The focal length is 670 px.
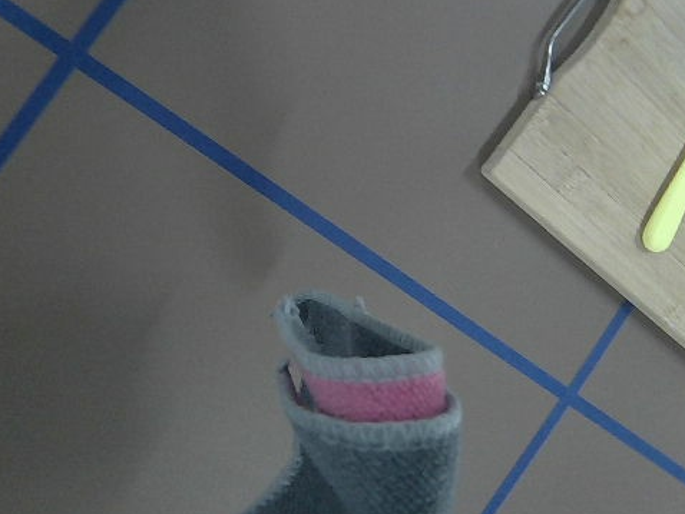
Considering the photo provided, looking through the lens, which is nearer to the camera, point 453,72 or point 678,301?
point 453,72

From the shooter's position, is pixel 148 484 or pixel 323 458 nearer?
pixel 323 458

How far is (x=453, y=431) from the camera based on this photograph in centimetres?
16.0

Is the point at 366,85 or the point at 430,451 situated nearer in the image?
the point at 430,451

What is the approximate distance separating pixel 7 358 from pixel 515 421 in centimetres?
32.8

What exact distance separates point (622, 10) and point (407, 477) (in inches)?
15.05

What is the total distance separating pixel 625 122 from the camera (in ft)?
1.44

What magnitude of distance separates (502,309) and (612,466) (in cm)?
16.0

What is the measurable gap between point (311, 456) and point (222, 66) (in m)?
0.27

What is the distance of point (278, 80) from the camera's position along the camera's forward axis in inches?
15.27

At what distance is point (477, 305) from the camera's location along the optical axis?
448mm

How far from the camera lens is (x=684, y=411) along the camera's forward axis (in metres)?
0.51

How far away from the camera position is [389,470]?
155mm

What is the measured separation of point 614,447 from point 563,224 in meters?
0.18

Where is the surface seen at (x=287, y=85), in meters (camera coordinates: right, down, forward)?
(-0.032, -0.101, 0.390)

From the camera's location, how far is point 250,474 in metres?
0.43

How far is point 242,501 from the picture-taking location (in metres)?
0.43

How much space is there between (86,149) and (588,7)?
32.6cm

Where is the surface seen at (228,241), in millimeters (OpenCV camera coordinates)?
(-68, -9, 398)

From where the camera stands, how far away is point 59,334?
384 millimetres

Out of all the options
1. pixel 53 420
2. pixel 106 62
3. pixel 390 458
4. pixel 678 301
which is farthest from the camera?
pixel 678 301

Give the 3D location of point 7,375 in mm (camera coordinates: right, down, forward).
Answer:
(-188, 67, 382)

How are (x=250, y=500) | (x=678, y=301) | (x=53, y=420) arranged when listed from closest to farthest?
(x=53, y=420) < (x=250, y=500) < (x=678, y=301)
